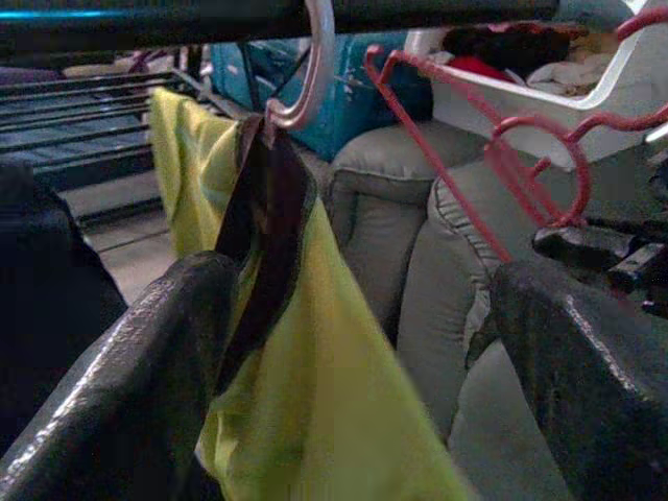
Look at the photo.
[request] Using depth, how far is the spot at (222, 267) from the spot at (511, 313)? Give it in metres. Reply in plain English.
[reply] The spot at (222, 267) and the spot at (511, 313) are 0.062 metres apart.
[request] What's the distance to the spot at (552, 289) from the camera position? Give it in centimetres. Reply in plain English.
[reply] The distance from the camera to the spot at (552, 289) is 7.7 centimetres.
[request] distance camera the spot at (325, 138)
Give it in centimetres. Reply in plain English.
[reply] The spot at (325, 138) is at a depth of 83.1 centimetres.
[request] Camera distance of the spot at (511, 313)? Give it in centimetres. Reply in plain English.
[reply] Looking through the camera, the spot at (511, 313) is about 9.0 centimetres away.
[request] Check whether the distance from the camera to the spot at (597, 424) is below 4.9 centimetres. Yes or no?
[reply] no
